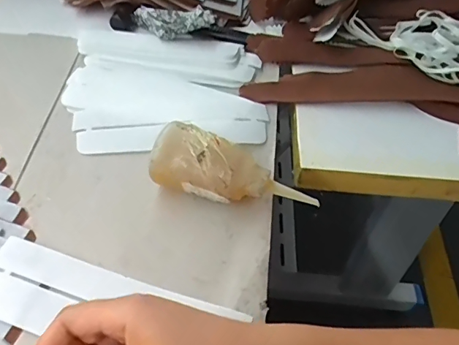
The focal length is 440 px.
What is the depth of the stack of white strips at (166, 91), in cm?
55.6
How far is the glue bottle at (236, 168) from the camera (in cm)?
42.3
